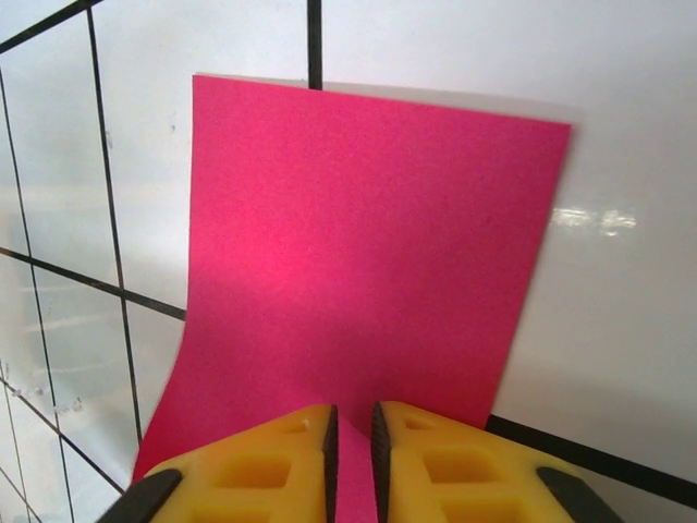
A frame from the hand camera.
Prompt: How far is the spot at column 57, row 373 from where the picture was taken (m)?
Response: About 0.227 metres from the camera.

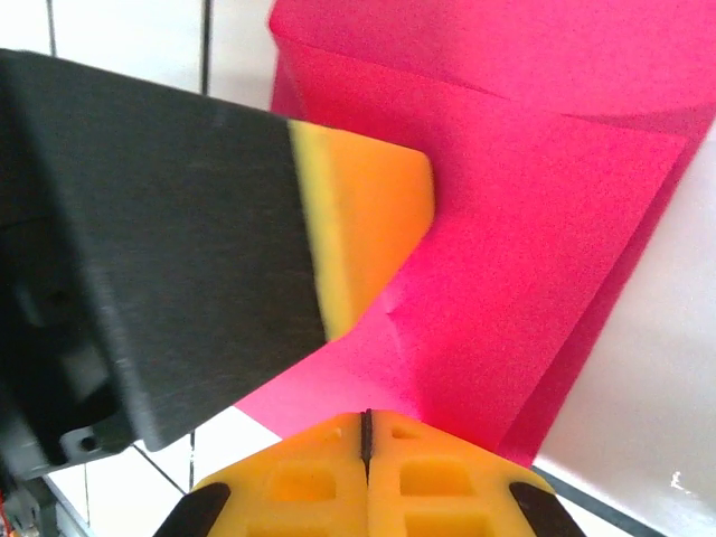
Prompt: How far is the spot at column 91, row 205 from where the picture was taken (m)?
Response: About 0.053 metres from the camera.

